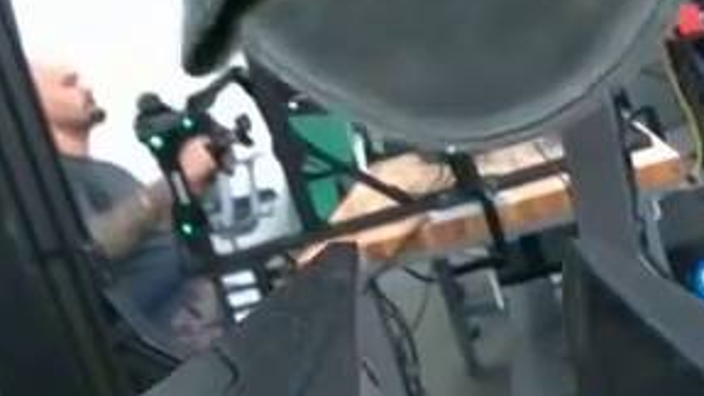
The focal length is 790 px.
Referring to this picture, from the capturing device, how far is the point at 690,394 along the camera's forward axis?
0.071 meters

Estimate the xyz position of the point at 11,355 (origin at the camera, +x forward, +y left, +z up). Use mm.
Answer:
(2962, 1218, -561)

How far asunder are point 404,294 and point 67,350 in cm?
178.8

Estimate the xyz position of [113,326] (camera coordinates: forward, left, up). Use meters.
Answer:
(0.559, 0.161, -0.087)

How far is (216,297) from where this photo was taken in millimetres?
1865

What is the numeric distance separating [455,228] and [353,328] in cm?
150.9

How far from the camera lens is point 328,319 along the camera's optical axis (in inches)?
3.16

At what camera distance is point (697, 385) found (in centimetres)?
6.9

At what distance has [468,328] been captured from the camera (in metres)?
2.500

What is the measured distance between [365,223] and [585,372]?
1.633m

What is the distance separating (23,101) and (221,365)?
20.40 inches

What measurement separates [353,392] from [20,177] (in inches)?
19.81

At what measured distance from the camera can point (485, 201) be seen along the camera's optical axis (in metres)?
1.582

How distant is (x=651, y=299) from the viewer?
84mm

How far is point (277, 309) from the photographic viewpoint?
0.272 feet

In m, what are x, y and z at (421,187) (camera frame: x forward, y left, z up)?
(1.807, -0.161, 0.027)

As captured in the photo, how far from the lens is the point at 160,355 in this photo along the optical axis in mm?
558
